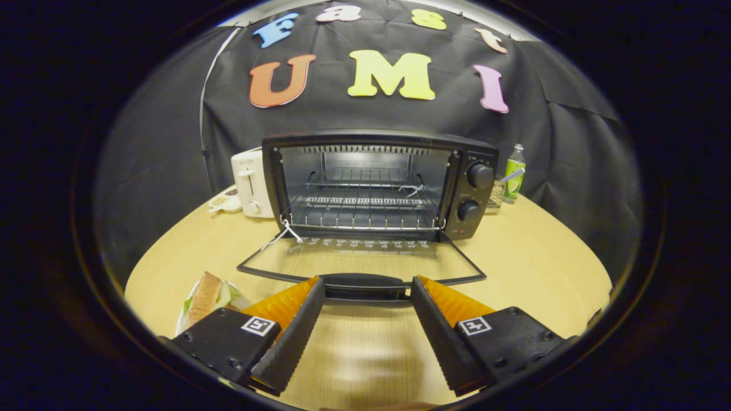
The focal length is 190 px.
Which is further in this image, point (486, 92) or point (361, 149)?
point (486, 92)

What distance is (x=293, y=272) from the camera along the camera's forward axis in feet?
0.812

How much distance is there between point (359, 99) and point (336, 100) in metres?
0.086

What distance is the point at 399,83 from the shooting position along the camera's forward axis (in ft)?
1.743

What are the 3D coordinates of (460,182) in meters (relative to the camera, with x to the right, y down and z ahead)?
(0.119, -0.046, 0.225)

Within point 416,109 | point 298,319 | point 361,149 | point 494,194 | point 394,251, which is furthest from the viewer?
point 416,109

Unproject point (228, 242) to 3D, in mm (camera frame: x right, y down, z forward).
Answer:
(-298, 70, 305)

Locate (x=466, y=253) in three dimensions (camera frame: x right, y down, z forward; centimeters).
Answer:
(16.5, 7.8, 28.4)

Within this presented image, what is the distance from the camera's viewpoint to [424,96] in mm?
551

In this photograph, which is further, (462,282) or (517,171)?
(517,171)

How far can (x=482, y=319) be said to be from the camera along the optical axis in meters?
0.065

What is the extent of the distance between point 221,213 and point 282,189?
0.359 m

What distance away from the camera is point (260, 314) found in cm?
7.8

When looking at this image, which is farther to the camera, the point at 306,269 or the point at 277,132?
the point at 277,132

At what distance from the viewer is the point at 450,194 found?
0.240 m

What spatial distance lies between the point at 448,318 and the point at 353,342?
133 millimetres

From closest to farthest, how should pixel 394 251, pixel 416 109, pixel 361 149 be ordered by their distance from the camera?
pixel 361 149 → pixel 394 251 → pixel 416 109

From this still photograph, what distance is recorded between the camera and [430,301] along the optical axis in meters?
0.104

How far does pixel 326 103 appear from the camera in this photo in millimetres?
559

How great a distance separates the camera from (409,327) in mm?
169

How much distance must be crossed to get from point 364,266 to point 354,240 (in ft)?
0.233

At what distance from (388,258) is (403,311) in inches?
4.11

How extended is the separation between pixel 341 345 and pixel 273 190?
23.4cm
